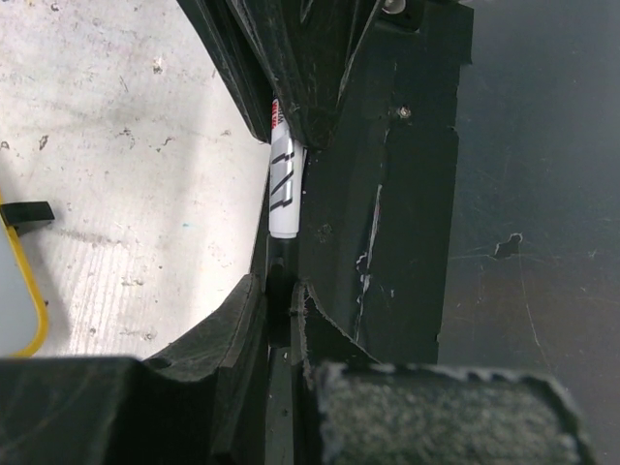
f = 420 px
- What's the camera's distance to the spot at pixel <143, 185>? Report lengths in cm. Round it.
- 29cm
- Determine the distance from the spot at pixel <143, 185> to the spot at pixel <237, 369>. Report lengths in cm. Round it.
- 25cm
- Depth reading at the spot at pixel <580, 359>? Report lengths in cm. Round it.
- 38cm
- What's the depth of the spot at pixel <561, 130> in this frame? Report lengths in cm. Round it.
- 42cm
